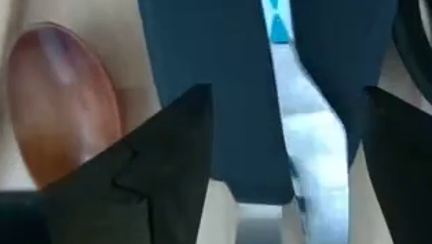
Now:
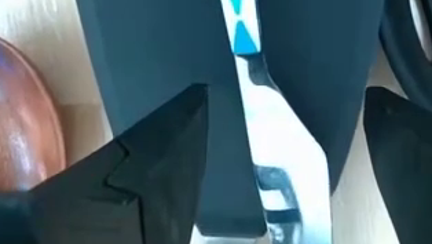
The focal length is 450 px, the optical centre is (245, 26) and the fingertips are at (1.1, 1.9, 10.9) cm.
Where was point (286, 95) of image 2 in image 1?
[313, 76]
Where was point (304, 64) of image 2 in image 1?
[329, 50]
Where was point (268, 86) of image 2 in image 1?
[298, 68]
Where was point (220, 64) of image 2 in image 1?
[256, 51]
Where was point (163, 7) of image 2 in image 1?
[210, 4]
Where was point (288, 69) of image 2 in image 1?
[316, 54]
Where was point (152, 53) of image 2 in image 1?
[200, 43]
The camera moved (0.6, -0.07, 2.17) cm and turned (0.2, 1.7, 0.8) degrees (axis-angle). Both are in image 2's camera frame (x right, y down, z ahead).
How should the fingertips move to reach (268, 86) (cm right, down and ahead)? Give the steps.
In image 1: (298, 68)
Lens distortion: small
With the camera's turn undone = (298, 68) rotated by (-0.2, -1.7, -0.8) degrees = (285, 69)
Parallax in x = 285 - 268 = 17 px
Pixels from centre = 285 - 245 = 40 px
Depth = (focal length * move right - pixels from centre * move ahead) / parallax = (450 * 0.6 - 40 * 2.17) / 17 = (270 - 86.8) / 17 = 183.2 / 17 = 10.8 cm
Right of the camera = (x - centre x) * depth / focal length = (268 - 245) * 10.8 / 450 = 0.6 cm
Down from the camera = (y - centre y) * depth / focal length = (86 - 26) * 10.8 / 450 = 1.4 cm
Offset = (right, down, depth) - fingertips = (0.6, 1.4, 10.8) - (1.1, 1.9, 10.9) = (-0.5, -0.5, -0.1) cm
Between the fingers? yes
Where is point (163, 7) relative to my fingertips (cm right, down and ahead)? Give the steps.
In image 1: (210, 4)
Lens distortion: small
With the camera's turn undone = (210, 4) rotated by (-0.2, -1.7, -0.8) degrees = (196, 6)
Parallax in x = 196 - 163 = 33 px
Pixels from centre = 196 - 245 = -49 px
Depth = (focal length * move right - pixels from centre * move ahead) / parallax = (450 * 0.6 - (-49) * 2.17) / 33 = (270 - (-106.33)) / 33 = 376.33 / 33 = 11.4 cm
Right of the camera = (x - centre x) * depth / focal length = (163 - 245) * 11.4 / 450 = -2.1 cm
Down from the camera = (y - centre y) * depth / focal length = (7 - 26) * 11.4 / 450 = -0.5 cm
Offset = (right, down, depth) - fingertips = (-2.1, -0.5, 11.4) - (1.1, 1.9, 10.9) = (-3.2, -2.4, 0.5) cm
Between the fingers? no
